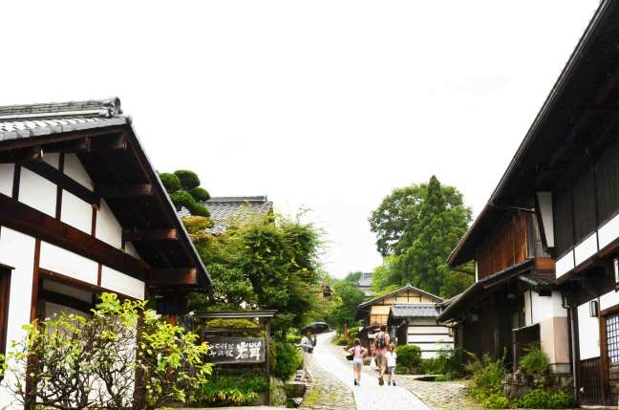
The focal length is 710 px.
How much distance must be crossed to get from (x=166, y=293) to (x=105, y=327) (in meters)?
9.83

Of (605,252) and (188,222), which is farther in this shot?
(188,222)

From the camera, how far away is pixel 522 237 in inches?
948

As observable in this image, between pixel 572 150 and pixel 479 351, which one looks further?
pixel 479 351

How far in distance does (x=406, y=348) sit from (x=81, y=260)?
29.5 metres

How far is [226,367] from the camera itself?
2021 centimetres

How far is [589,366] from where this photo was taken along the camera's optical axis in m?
17.3

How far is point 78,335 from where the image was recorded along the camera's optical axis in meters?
7.67

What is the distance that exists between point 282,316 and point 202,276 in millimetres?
8228

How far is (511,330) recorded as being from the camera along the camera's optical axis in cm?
2557

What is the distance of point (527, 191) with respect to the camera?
823 inches

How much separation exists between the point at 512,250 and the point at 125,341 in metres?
20.2

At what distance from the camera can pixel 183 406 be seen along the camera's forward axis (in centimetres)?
1868

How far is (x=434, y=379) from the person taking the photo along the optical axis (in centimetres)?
3285

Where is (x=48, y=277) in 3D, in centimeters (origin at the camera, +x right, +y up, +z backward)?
(-422, -119, -1171)

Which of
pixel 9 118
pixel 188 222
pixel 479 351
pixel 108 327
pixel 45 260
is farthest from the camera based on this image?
pixel 479 351

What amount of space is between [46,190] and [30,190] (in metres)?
0.47

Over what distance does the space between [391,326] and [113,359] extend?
1809 inches

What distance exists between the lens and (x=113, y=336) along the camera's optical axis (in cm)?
757

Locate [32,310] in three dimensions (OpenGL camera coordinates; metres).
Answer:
(-4.23, -1.62, -11.08)

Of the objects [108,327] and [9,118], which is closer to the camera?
[108,327]

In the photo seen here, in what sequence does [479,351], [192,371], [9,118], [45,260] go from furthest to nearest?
[479,351] → [9,118] → [45,260] → [192,371]

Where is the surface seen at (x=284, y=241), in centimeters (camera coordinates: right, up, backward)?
(-87, -128, -2469)
